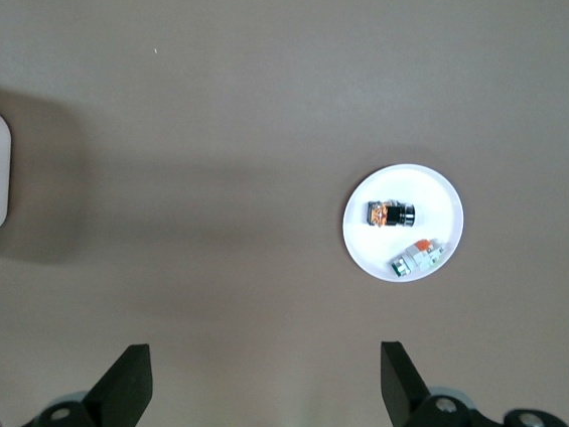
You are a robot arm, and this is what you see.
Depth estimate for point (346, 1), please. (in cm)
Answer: 53.8 cm.
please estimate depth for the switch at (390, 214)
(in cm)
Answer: 57.4 cm.
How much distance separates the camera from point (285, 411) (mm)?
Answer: 686 mm.
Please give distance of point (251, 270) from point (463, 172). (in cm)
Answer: 36.4 cm.
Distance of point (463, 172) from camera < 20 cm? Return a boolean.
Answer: False
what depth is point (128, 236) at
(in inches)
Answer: 24.3 in.
